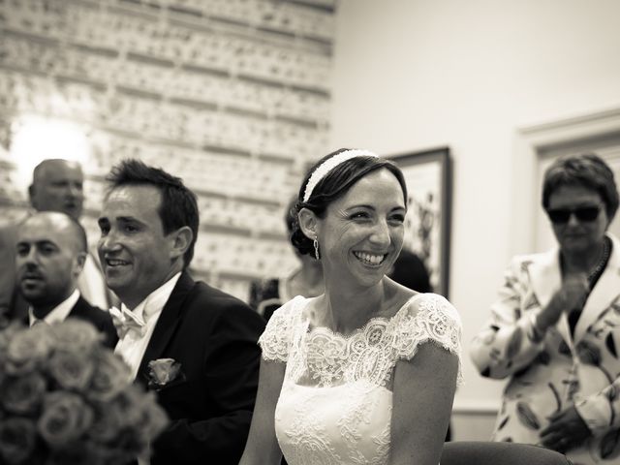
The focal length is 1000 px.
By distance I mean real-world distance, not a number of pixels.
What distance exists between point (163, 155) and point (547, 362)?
3.86 m

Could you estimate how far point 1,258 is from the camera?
3.79 meters

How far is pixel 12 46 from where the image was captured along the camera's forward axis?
21.5 feet

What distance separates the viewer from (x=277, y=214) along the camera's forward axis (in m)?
7.47

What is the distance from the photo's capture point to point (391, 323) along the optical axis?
2906 mm

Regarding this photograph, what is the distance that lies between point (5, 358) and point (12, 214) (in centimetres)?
503

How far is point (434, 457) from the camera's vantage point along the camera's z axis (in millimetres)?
2637

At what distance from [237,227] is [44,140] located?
1.54 metres

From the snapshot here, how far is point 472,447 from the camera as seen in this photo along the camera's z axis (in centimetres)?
277

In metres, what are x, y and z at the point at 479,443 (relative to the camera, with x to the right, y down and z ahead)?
(0.47, 0.59, 2.77)

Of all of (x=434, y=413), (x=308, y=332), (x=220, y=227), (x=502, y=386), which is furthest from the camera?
(x=220, y=227)

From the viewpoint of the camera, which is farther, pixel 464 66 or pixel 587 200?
pixel 464 66

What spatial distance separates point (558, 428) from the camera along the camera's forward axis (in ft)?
12.2

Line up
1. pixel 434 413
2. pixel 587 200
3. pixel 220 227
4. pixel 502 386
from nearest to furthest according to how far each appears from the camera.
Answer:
pixel 434 413 < pixel 587 200 < pixel 502 386 < pixel 220 227

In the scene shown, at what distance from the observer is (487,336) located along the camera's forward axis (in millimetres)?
4047

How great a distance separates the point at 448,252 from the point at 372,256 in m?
3.59

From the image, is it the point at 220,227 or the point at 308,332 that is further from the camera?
the point at 220,227

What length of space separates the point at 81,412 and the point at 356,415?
1358 mm

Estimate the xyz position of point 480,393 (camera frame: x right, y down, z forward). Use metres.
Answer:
(1.03, 0.98, 6.05)

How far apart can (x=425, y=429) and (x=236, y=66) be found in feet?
16.8

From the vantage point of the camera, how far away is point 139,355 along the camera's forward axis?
355 centimetres

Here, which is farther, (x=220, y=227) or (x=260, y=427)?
(x=220, y=227)

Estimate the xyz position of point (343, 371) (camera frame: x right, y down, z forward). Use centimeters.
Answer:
(10, 41, 296)
